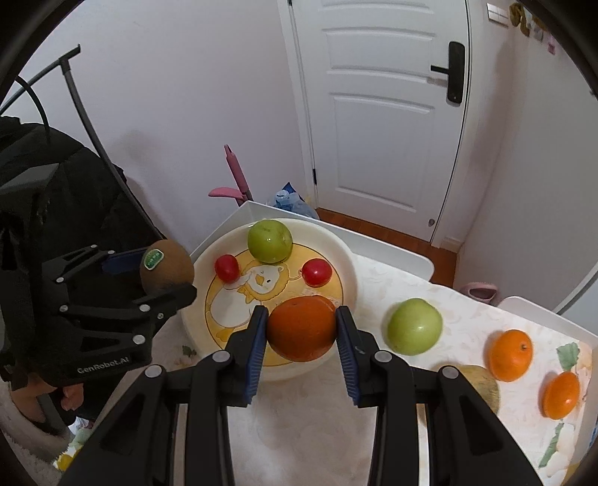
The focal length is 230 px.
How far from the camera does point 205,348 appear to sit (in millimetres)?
198

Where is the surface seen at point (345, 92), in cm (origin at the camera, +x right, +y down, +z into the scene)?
(20.6, -74.0, 83.8)

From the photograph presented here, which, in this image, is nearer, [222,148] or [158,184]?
[158,184]

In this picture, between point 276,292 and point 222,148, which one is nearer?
point 276,292

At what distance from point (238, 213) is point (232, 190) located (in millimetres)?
211

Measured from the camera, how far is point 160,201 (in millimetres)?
617

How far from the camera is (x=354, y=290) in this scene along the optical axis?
224 millimetres

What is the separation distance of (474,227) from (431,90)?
687 mm

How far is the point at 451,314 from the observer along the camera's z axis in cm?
21.1

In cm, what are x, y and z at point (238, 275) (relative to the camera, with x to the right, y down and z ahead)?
(-7.5, 2.5, 27.1)

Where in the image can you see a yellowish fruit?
(484,385)

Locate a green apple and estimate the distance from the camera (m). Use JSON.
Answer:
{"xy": [270, 240], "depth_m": 0.256}

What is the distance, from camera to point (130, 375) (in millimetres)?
197

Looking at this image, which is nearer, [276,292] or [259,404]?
[259,404]

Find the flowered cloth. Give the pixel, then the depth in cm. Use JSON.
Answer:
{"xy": [307, 430], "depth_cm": 16.3}

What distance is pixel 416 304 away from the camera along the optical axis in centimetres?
18.3

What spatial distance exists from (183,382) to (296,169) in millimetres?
1282

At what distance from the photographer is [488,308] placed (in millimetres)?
202

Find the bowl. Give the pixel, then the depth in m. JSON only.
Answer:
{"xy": [348, 254], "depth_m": 0.247}

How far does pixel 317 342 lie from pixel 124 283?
484 millimetres

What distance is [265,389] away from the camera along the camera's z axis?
7.64 inches
